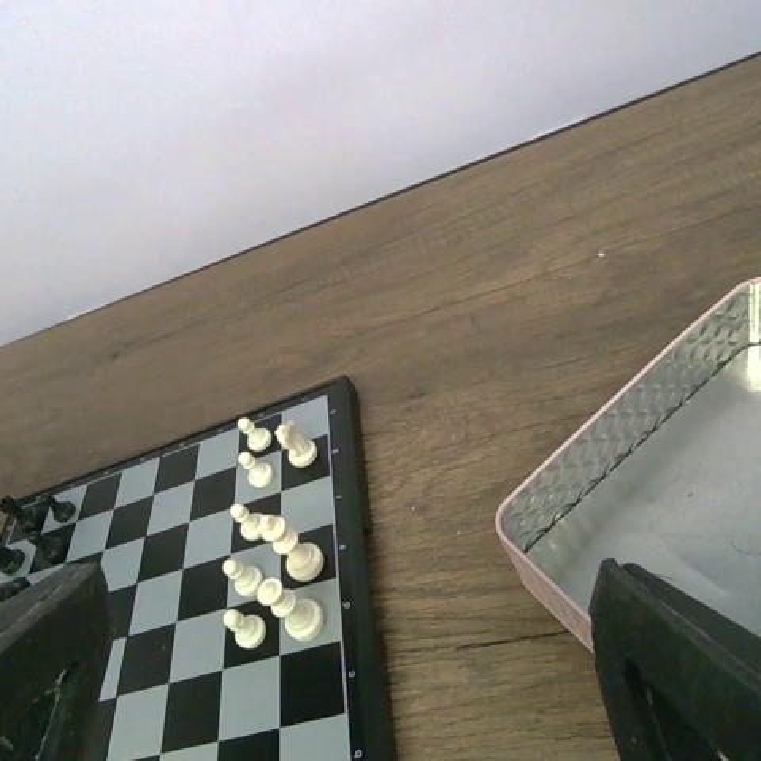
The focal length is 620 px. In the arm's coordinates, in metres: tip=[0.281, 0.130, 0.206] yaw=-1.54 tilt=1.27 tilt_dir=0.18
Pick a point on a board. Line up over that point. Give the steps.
Board: pixel (186, 696)
Where the gripper would land: below the image
Gap right in the image ≈ -0.169 m
Gap up in the image ≈ 0.062 m
Image right, in the arm's axes = (cos(yaw), sin(yaw)) = (cos(-1.54), sin(-1.54)) = (0.031, -1.000)
Image up, in the arm's axes = (-sin(yaw), cos(yaw)) = (1.000, 0.031)
Move = gap right × image right + gap up × image up = -0.169 × (0.031, -1.000) + 0.062 × (1.000, 0.031) = (0.057, 0.171) m
Goal = tip + move = (0.281, 0.130) + (0.057, 0.171) = (0.338, 0.301) m
Distance to move = √(0.057² + 0.171²) = 0.180 m
Lined up before moving (within 0.02 m)? 0.180 ≥ 0.02, so no
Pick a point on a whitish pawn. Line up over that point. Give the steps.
Whitish pawn: pixel (259, 436)
Where the gripper would land: below the image
Gap right in the image ≈ -0.140 m
Gap up in the image ≈ 0.209 m
Image right, in the arm's axes = (cos(yaw), sin(yaw)) = (cos(-1.54), sin(-1.54)) = (0.031, -1.000)
Image up, in the arm's axes = (-sin(yaw), cos(yaw)) = (1.000, 0.031)
Move = gap right × image right + gap up × image up = -0.140 × (0.031, -1.000) + 0.209 × (1.000, 0.031) = (0.205, 0.146) m
Goal = tip + move = (0.281, 0.130) + (0.205, 0.146) = (0.486, 0.276) m
Distance to move = √(0.205² + 0.146²) = 0.252 m
Lined up before moving (within 0.02 m)? 0.252 ≥ 0.02, so no
